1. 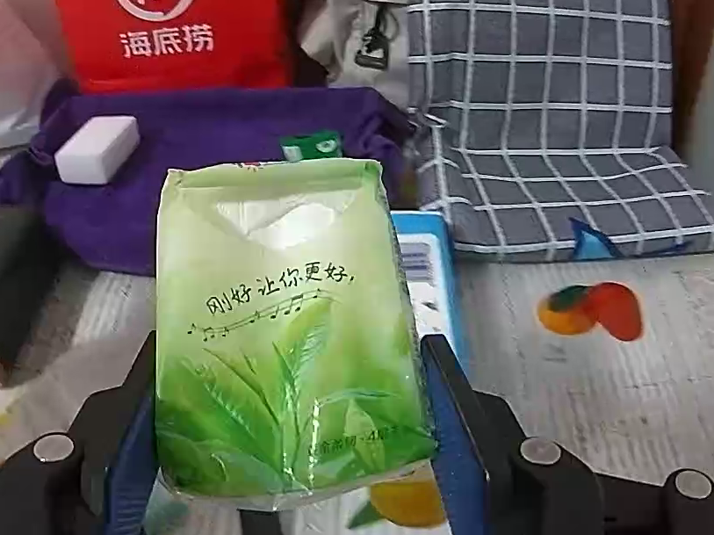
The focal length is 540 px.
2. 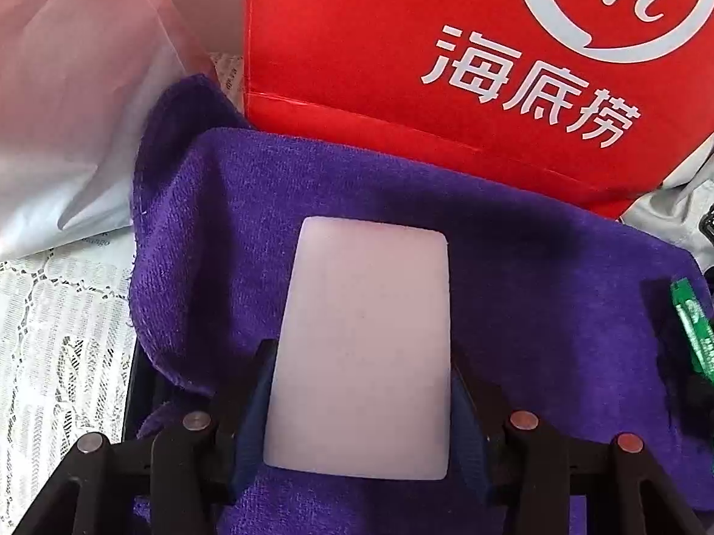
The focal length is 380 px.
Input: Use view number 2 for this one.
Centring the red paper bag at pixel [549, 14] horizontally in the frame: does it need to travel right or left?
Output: left
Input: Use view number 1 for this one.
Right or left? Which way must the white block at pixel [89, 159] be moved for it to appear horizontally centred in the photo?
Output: right
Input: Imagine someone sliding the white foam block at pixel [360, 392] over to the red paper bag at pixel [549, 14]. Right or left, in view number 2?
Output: right
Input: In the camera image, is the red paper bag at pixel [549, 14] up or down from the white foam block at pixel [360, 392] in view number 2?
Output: up
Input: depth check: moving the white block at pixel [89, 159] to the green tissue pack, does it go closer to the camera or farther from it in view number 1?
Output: closer
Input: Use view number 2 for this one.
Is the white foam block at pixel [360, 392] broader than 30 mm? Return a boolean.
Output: true
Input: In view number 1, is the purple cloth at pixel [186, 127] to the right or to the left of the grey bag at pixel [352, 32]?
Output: left
